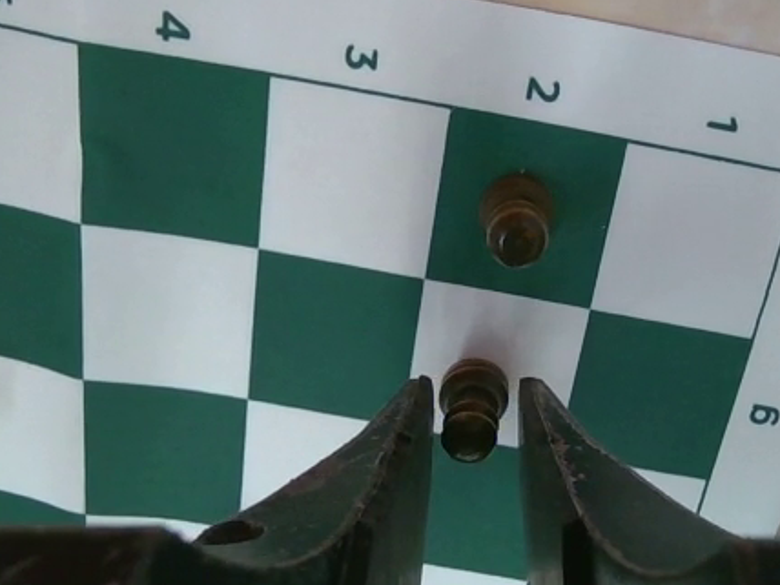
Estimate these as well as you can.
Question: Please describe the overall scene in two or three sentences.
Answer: A green and white chessboard with printed coordinates along its border is viewed from above. Two dark brown chess pawns stand on the board, one on a green square and the other on a white square. The dark jaws of a gripper extend from the bottom of the view, on either side of the nearer pawn.

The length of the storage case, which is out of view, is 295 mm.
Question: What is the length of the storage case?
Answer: It is 295 mm.

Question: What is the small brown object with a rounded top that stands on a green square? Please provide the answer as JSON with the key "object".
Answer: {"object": "chess pawn"}

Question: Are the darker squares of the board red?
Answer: No, the darker squares of the board are green.

Question: how much distance between gripper fingers and the dark pawn seen at (x=471, y=410)
Answer: 0.004 m

